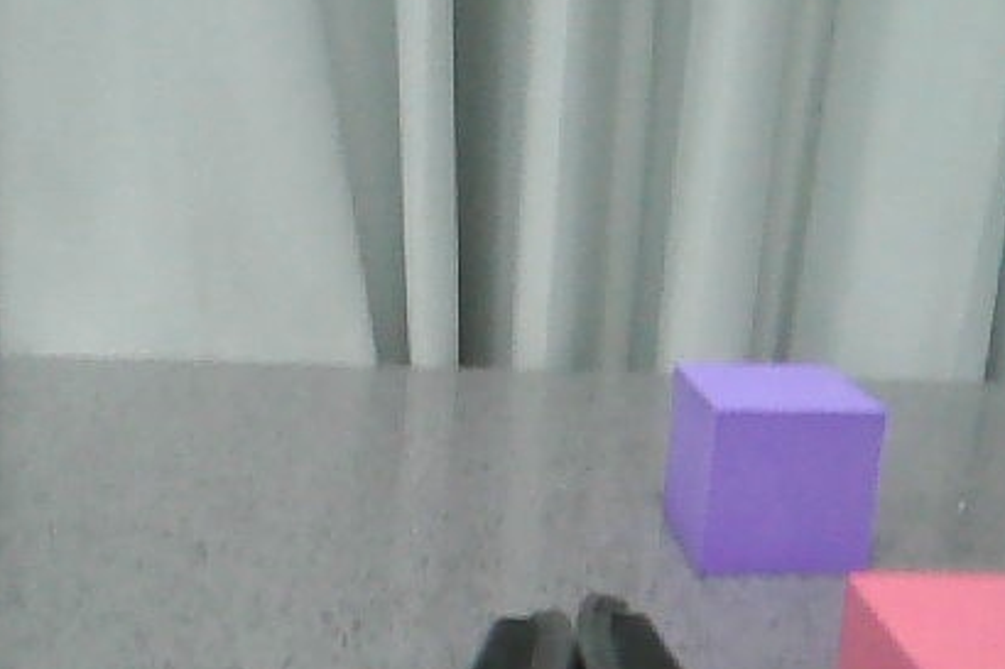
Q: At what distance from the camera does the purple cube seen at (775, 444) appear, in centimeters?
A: 40.7 centimeters.
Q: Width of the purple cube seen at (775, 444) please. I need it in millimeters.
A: 78 millimeters.
